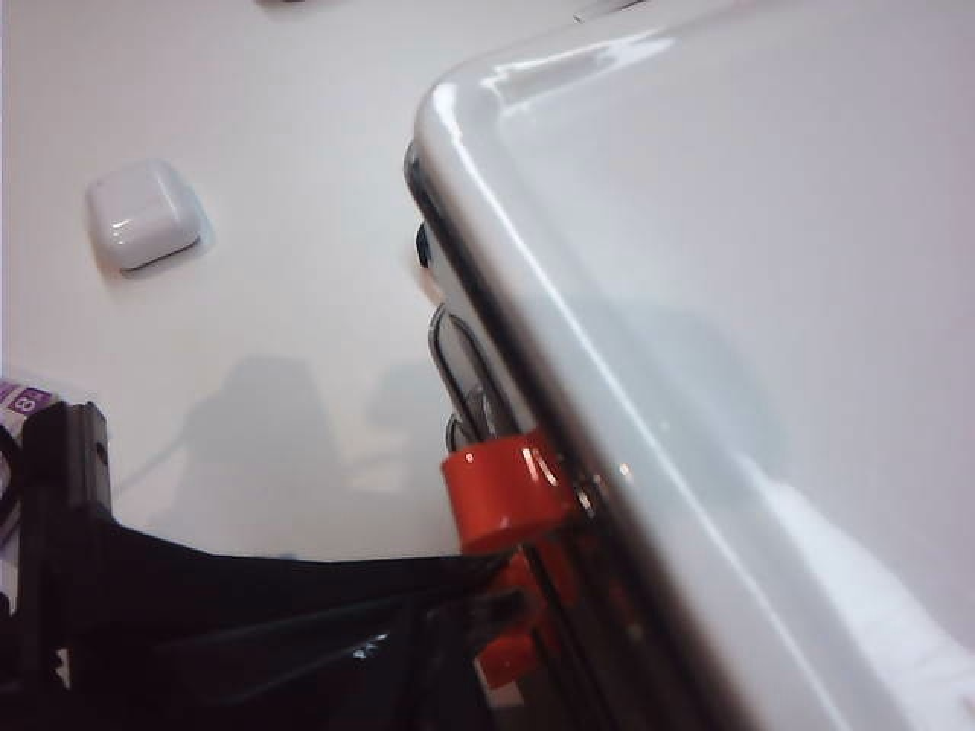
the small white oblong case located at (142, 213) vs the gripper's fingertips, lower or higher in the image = higher
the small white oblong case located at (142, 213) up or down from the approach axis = down
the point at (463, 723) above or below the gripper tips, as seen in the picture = below
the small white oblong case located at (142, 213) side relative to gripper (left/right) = left
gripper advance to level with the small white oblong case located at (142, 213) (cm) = 23.4
